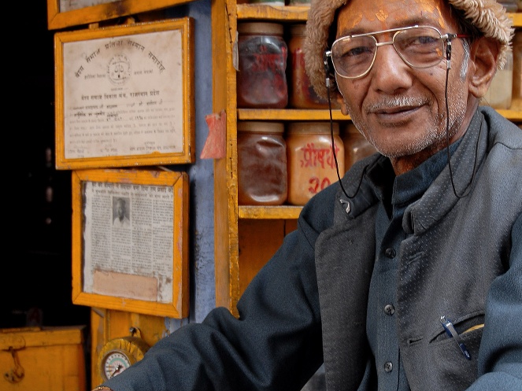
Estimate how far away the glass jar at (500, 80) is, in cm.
257.8
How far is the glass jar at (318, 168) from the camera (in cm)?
254.1
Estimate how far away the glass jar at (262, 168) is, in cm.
250.2
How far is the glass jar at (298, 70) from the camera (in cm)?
251.2
